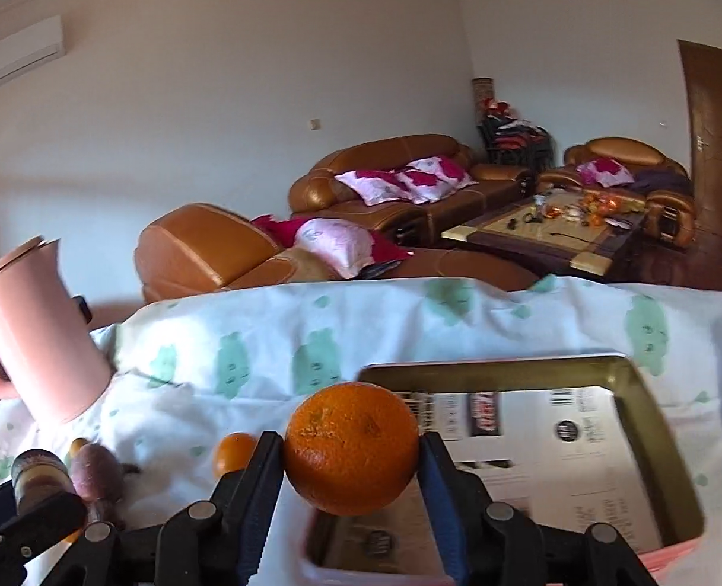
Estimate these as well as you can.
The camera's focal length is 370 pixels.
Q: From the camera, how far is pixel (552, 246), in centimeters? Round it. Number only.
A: 136
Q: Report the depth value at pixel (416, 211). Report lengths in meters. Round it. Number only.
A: 2.22
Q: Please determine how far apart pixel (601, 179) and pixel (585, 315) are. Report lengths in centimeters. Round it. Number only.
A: 326
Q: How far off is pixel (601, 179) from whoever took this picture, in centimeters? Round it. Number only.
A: 262
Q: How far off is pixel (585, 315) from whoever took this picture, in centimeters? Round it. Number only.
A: 25
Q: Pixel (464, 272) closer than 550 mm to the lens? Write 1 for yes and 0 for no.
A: 0
